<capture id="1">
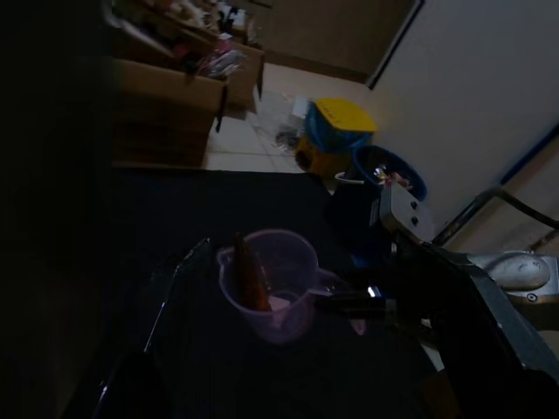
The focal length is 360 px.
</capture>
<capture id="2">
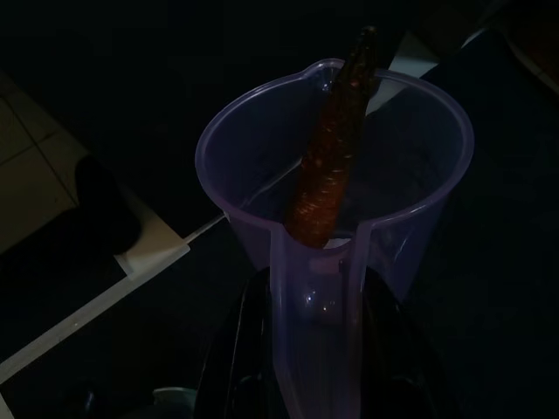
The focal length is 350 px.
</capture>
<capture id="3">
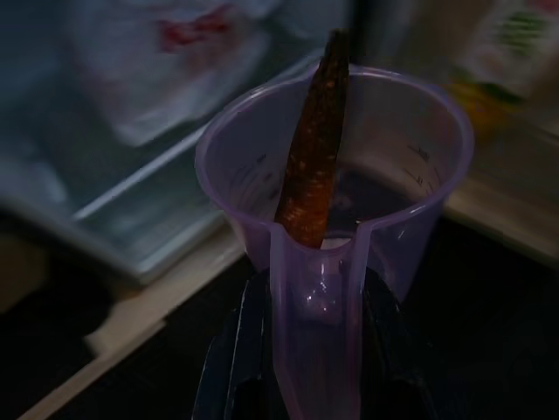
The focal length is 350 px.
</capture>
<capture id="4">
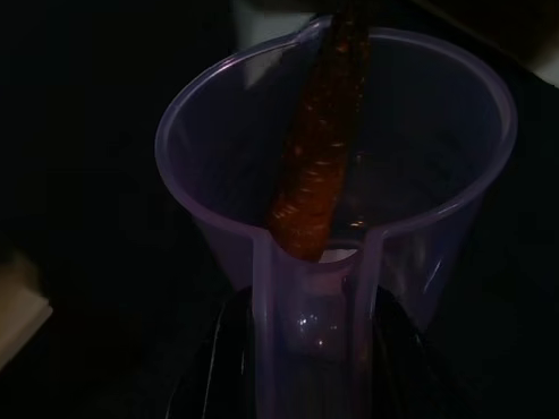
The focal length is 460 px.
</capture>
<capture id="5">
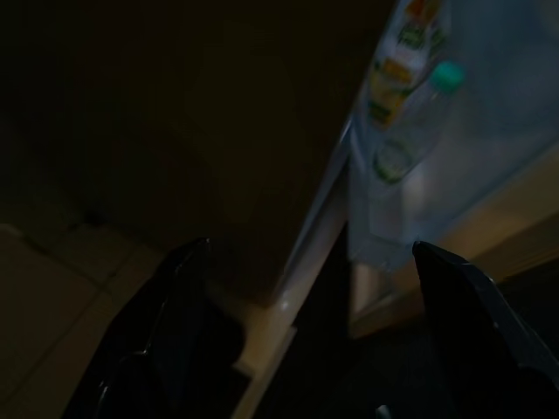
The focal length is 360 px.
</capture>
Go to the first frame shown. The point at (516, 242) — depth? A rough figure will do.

About 102 centimetres

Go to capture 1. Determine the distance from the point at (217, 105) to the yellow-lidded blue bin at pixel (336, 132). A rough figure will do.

About 37 centimetres

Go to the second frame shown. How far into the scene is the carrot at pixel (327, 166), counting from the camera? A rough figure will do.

About 14 centimetres

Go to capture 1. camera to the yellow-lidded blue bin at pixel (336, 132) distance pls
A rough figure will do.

About 110 centimetres

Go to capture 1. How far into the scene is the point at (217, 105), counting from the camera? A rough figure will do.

About 96 centimetres

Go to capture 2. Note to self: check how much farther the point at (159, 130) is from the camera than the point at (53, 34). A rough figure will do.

About 13 centimetres

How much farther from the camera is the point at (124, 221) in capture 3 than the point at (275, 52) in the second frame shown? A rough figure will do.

11 centimetres

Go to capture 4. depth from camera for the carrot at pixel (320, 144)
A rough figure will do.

About 11 centimetres

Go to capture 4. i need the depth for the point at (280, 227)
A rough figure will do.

About 12 centimetres

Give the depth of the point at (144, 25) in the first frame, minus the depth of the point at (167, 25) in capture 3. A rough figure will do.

48 centimetres

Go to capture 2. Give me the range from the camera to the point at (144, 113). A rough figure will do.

About 30 centimetres

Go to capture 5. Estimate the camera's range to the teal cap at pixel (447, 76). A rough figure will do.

About 29 centimetres

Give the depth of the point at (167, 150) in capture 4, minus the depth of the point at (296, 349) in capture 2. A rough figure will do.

3 centimetres

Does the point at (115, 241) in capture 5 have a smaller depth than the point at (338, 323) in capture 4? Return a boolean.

False

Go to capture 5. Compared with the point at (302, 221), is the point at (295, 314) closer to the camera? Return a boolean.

False

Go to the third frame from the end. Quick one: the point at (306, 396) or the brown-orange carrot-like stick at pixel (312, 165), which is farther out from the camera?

The brown-orange carrot-like stick at pixel (312, 165)

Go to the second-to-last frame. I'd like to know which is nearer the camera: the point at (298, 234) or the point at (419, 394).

The point at (419, 394)

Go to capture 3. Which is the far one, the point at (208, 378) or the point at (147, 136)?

The point at (147, 136)

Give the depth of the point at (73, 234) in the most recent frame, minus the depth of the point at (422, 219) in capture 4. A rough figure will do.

67 centimetres

